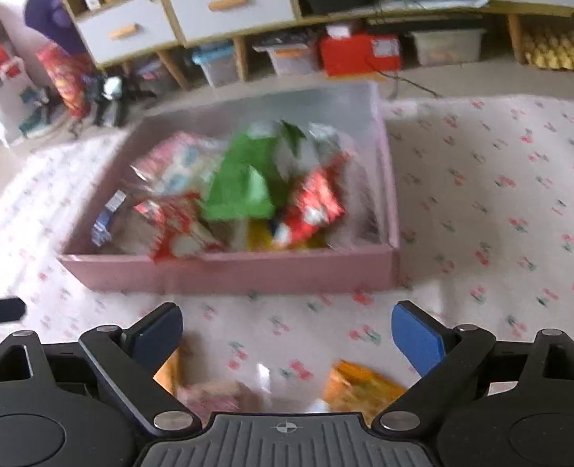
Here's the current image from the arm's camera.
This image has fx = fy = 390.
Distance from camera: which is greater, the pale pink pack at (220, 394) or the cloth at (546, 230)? The cloth
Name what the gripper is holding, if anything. Nothing; the fingers are open
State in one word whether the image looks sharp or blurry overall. Blurry
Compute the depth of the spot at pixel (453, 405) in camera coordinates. 64 mm
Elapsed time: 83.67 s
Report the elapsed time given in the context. The elapsed time is 83.67 s.
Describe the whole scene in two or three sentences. A pinkish-grey open box filled with colourful packets sits on a white tablecloth with a small floral pattern. A few more packets lie on the cloth in front of it, near the black gripper fingers at the bottom of the view. Plastic containers and pieces of furniture can be seen in the background.
